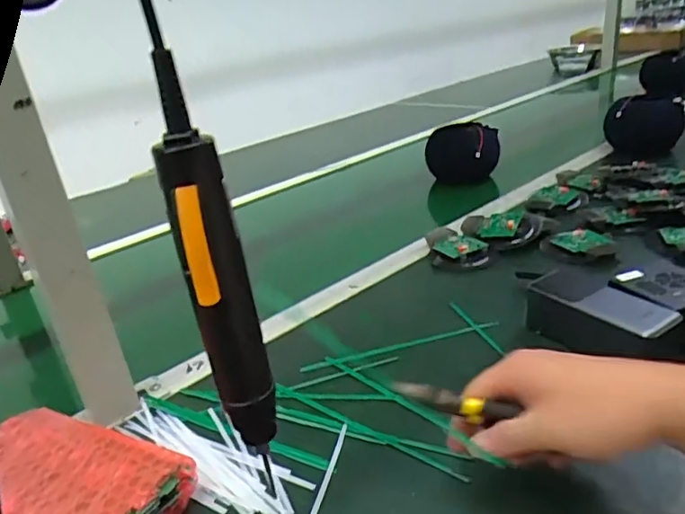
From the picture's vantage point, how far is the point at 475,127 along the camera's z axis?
3.304 feet

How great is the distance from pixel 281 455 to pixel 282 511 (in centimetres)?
5.6

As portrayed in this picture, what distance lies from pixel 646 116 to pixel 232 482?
3.198 ft

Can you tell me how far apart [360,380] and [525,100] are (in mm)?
1373

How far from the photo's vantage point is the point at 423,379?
52.6cm

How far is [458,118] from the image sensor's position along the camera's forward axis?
68.58 inches

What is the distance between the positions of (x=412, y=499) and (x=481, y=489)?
0.050 m

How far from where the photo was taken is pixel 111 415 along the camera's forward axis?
507 mm

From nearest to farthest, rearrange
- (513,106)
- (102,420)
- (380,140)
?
(102,420) < (513,106) < (380,140)

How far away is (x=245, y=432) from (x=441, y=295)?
1.236ft

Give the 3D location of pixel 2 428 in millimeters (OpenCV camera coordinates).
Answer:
(-297, 150, 477)

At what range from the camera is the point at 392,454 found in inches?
16.98

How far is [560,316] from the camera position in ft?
1.696

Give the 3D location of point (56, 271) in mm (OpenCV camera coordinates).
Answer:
(-231, 12, 441)

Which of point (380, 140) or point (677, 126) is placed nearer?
point (677, 126)

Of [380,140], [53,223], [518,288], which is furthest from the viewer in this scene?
[380,140]

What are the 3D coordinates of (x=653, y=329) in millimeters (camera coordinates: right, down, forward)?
(262, 61, 460)

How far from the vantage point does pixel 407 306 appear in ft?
2.148

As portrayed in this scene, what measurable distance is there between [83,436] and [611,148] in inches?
40.30

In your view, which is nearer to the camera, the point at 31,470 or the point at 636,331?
the point at 31,470

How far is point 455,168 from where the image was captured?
989mm

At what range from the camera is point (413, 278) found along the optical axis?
69.4cm
